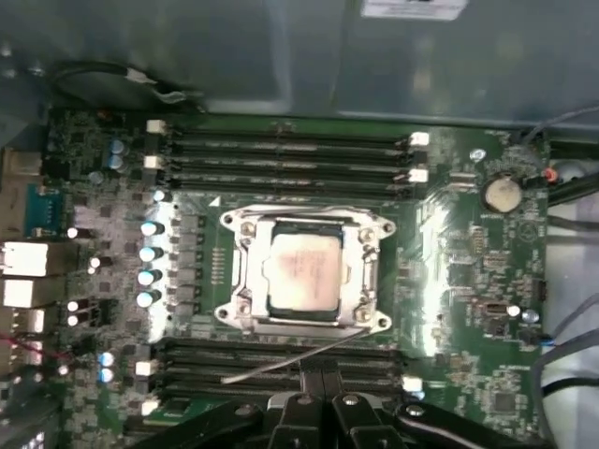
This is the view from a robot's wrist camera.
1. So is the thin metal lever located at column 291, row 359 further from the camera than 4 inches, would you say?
yes
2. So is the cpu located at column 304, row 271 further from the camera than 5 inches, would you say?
yes
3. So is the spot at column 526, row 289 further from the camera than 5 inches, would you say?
yes
